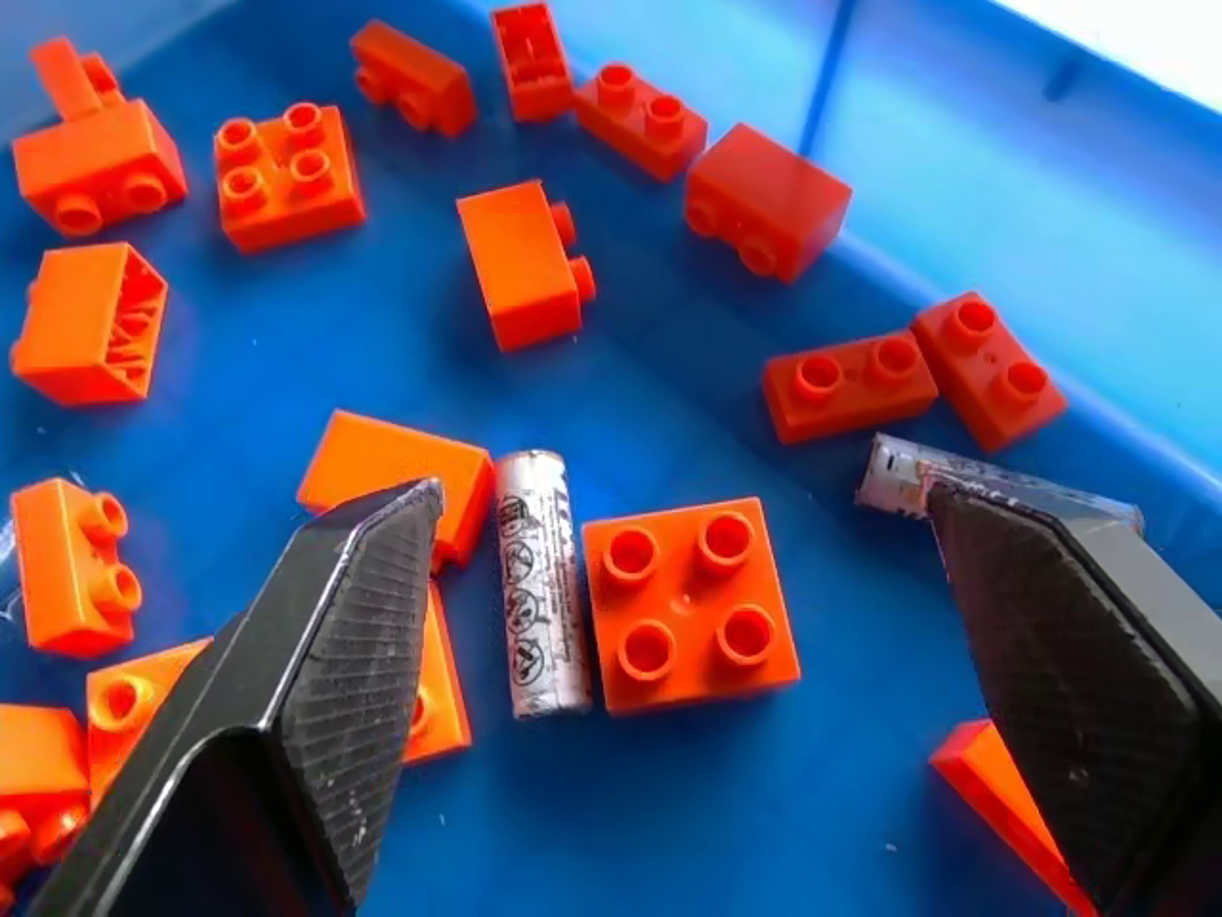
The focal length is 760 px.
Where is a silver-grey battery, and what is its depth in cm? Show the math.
Position in the image: (545, 631)
Edge pixels: (527, 451), (553, 713)
Span in pixels = √((553 − 527)² + (713 − 451)²) = 263 px
Real span ≈ 4.7 cm
Depth = focal length × real span / span in pixels = 760 × 4.7 / 263 = 13.6 cm
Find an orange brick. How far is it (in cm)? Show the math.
Position in the image: (684, 587)
Edge pixels: (675, 511), (705, 700)
Span in pixels = √((705 − 675)² + (700 − 511)²) = 191 px
Real span ≈ 3.1 cm
Depth = focal length × real span / span in pixels = 760 × 3.1 / 191 = 12.3 cm
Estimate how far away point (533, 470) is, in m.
0.14
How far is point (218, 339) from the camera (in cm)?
16.8
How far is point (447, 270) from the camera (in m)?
0.17
